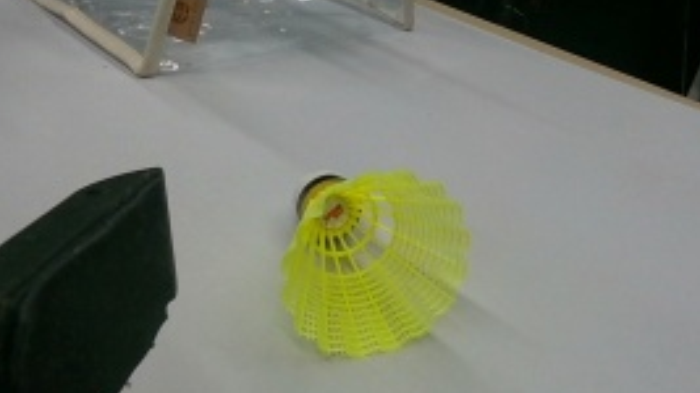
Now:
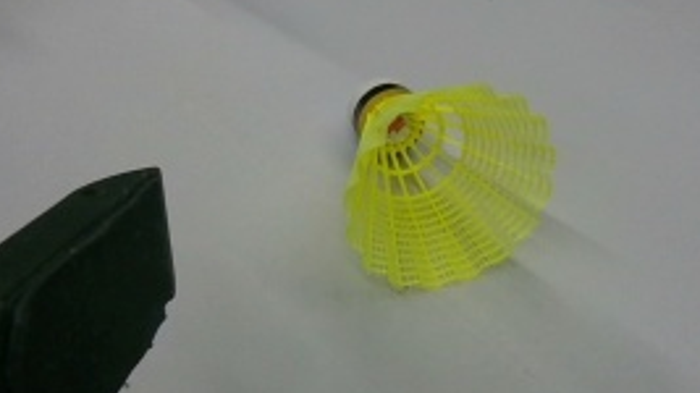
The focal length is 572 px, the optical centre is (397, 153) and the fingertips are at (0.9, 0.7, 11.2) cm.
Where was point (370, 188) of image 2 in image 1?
[307, 261]
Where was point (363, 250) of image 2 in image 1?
[295, 313]
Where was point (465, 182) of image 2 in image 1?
[393, 264]
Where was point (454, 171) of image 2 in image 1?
[384, 255]
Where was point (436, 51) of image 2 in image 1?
[376, 153]
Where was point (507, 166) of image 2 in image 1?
[429, 249]
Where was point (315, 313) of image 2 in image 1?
[247, 373]
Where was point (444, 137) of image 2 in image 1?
[377, 224]
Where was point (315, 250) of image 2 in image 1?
[252, 317]
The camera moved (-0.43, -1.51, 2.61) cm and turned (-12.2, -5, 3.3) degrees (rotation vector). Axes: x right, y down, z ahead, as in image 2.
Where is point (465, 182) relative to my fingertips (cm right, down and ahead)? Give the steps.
Match in image 1: (393, 264)
Lens distortion: small
With the camera's turn undone = (393, 264) rotated by (12.2, 5, -3.3) degrees = (446, 140)
Disparity in y = 140 - 182 = -42 px
Pixels from centre = 140 - 153 = -13 px
Depth = (focal length · move down - pixels from centre · move ahead) / disparity = (572 · (-1.51) - (-13) · 2.61) / (-42) = (-863.72 - (-33.93)) / (-42) = -829.79 / (-42) = 19.8 cm
Right of the camera = (x - centre x) · depth / focal length = (465 - 397) · 19.8 / 572 = 2.4 cm
Down from the camera = (y - centre y) · depth / focal length = (182 - 153) · 19.8 / 572 = 1.0 cm
From the fingertips = (right, down, depth) - fingertips = (2.4, 1.0, 19.8) - (0.9, 0.7, 11.2) = (1.5, 0.3, 8.6) cm
Between the fingers? no
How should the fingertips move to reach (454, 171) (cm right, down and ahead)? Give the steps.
Match in image 1: (384, 255)
Lens distortion: small
With the camera's turn undone = (384, 255) rotated by (12.2, 5, -3.3) degrees = (436, 131)
Disparity in y = 131 - 171 = -40 px
Pixels from centre = 131 - 153 = -22 px
Depth = (focal length · move down - pixels from centre · move ahead) / disparity = (572 · (-1.51) - (-22) · 2.61) / (-40) = (-863.72 - (-57.42)) / (-40) = -806.3 / (-40) = 20.2 cm
Right of the camera = (x - centre x) · depth / focal length = (454 - 397) · 20.2 / 572 = 2.0 cm
Down from the camera = (y - centre y) · depth / focal length = (171 - 153) · 20.2 / 572 = 0.6 cm
From the fingertips = (right, down, depth) - fingertips = (2.0, 0.6, 20.2) - (0.9, 0.7, 11.2) = (1.1, -0.1, 9.0) cm
Between the fingers? no
